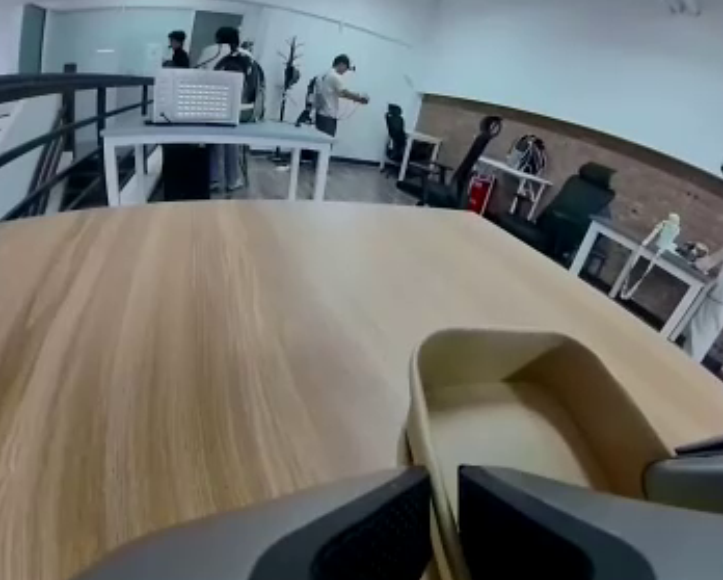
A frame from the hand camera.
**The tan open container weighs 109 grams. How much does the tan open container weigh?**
109 grams

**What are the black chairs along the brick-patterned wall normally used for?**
Sitting at a desk

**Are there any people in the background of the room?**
Yes, a few people are standing in the background.

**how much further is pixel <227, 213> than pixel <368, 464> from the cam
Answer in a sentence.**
Pixel <227, 213> is farther by 33.1cm.

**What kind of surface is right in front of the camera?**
It is a light wooden tabletop with visible grain.

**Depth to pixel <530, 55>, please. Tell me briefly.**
Roughly 265.3cm from the viewpoint.

